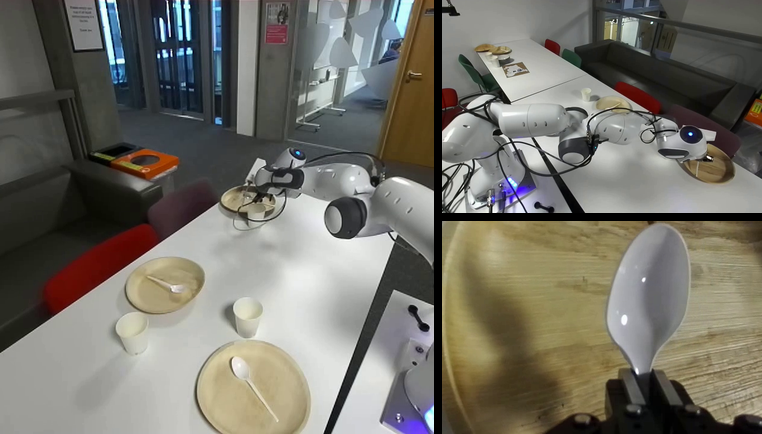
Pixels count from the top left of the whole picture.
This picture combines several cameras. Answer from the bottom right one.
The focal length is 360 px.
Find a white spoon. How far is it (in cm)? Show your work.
Pixel: (650, 284)
Opposite edges: (626, 359), (675, 228)
Size in pixels = √((675 - 626)² + (359 - 228)²) = 140 px
Physical size ≈ 6.3 cm
Distance = focal length · physical size / size in pixels = 360 · 6.3 / 140 = 16.2 cm
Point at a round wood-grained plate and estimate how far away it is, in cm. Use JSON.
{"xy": [735, 286], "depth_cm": 24.3}
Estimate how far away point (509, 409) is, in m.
0.177
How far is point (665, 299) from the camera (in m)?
0.169
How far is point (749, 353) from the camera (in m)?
0.236
